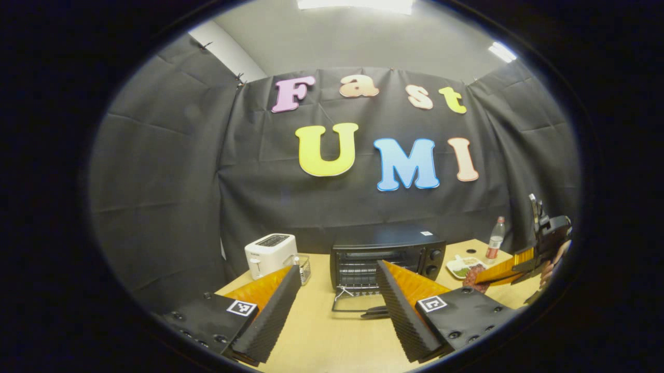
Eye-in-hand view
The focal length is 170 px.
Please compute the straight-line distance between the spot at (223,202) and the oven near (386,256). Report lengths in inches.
Approx. 36.8 inches.

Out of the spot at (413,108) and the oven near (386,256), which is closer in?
The oven near (386,256).

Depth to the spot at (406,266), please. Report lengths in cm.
Approx. 51.0 centimeters.

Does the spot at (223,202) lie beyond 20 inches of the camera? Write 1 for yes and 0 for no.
1

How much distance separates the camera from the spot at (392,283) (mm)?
Approx. 95 millimeters.

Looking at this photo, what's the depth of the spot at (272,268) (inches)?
Approx. 18.7 inches.

